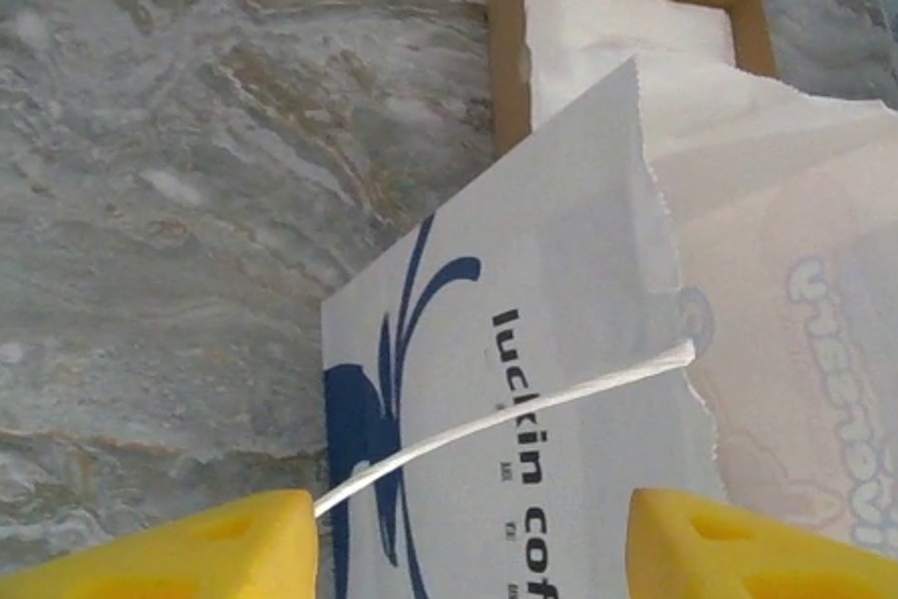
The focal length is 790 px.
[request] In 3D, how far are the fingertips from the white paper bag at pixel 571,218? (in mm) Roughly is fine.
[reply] About 123 mm.
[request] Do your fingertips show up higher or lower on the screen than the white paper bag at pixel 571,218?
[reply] Lower.
